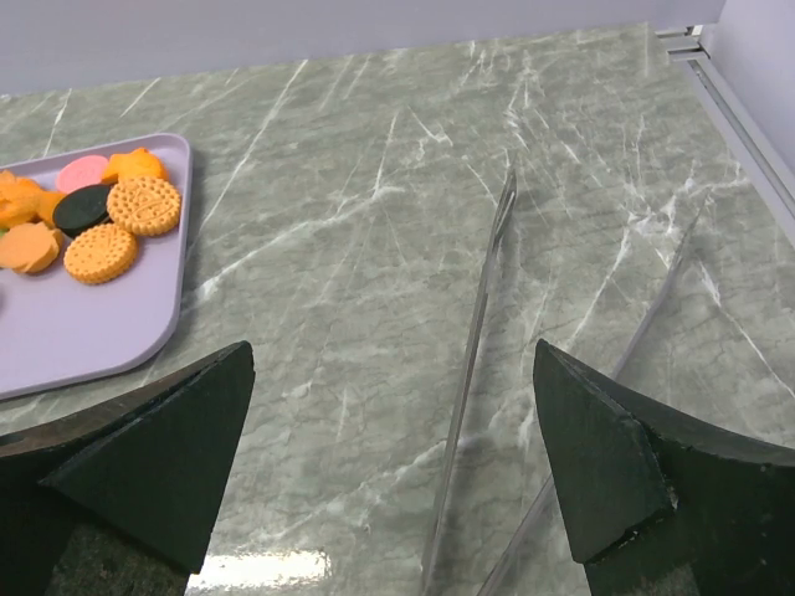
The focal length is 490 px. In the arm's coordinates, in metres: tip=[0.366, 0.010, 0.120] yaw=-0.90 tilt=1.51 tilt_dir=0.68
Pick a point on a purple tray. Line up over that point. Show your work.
Purple tray: pixel (67, 332)
Spot straight below the gripper: (424, 468)
Gap right in the picture ≈ -0.224 m
Gap up in the picture ≈ 0.087 m
Picture right, in the arm's axes = (cos(yaw), sin(yaw)) = (cos(-0.90), sin(-0.90)) = (0.622, -0.783)
Picture up, in the arm's axes = (-sin(yaw), cos(yaw)) = (0.783, 0.622)
Move = gap right × picture right + gap up × picture up = -0.224 × (0.622, -0.783) + 0.087 × (0.783, 0.622) = (-0.071, 0.230) m
Target = tip + move = (0.366, 0.010) + (-0.071, 0.230) = (0.295, 0.240) m
Distance to move = √((-0.071)² + 0.230²) = 0.241 m
Lined up already (within 0.02 m)? 0.241 ≥ 0.02, so no
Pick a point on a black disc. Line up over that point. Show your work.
Black disc: pixel (81, 210)
Spot straight below the gripper: (424, 468)
Gap right in the picture ≈ -0.246 m
Gap up in the picture ≈ 0.184 m
Picture right, in the arm's axes = (cos(yaw), sin(yaw)) = (cos(-0.90), sin(-0.90)) = (0.622, -0.783)
Picture up, in the arm's axes = (-sin(yaw), cos(yaw)) = (0.783, 0.622)
Move = gap right × picture right + gap up × picture up = -0.246 × (0.622, -0.783) + 0.184 × (0.783, 0.622) = (-0.009, 0.307) m
Target = tip + move = (0.366, 0.010) + (-0.009, 0.307) = (0.357, 0.317) m
Distance to move = √((-0.009)² + 0.307²) = 0.307 m
Lined up already (within 0.02 m)? 0.307 ≥ 0.02, so no
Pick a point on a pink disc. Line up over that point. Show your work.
Pink disc: pixel (83, 173)
Spot straight below the gripper: (424, 468)
Gap right in the picture ≈ -0.266 m
Gap up in the picture ≈ 0.230 m
Picture right, in the arm's axes = (cos(yaw), sin(yaw)) = (cos(-0.90), sin(-0.90)) = (0.622, -0.783)
Picture up, in the arm's axes = (-sin(yaw), cos(yaw)) = (0.783, 0.622)
Move = gap right × picture right + gap up × picture up = -0.266 × (0.622, -0.783) + 0.230 × (0.783, 0.622) = (0.015, 0.351) m
Target = tip + move = (0.366, 0.010) + (0.015, 0.351) = (0.381, 0.361) m
Distance to move = √(0.015² + 0.351²) = 0.351 m
Lined up already (within 0.02 m)? 0.351 ≥ 0.02, so no
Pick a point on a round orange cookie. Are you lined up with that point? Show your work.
Round orange cookie: pixel (144, 204)
Spot straight below the gripper: (424, 468)
Gap right in the picture ≈ -0.192 m
Gap up in the picture ≈ 0.179 m
Picture right, in the arm's axes = (cos(yaw), sin(yaw)) = (cos(-0.90), sin(-0.90)) = (0.622, -0.783)
Picture up, in the arm's axes = (-sin(yaw), cos(yaw)) = (0.783, 0.622)
Move = gap right × picture right + gap up × picture up = -0.192 × (0.622, -0.783) + 0.179 × (0.783, 0.622) = (0.021, 0.262) m
Target = tip + move = (0.366, 0.010) + (0.021, 0.262) = (0.387, 0.272) m
Distance to move = √(0.021² + 0.262²) = 0.263 m
Lined up (within 0.02 m)? 0.263 ≥ 0.02, so no
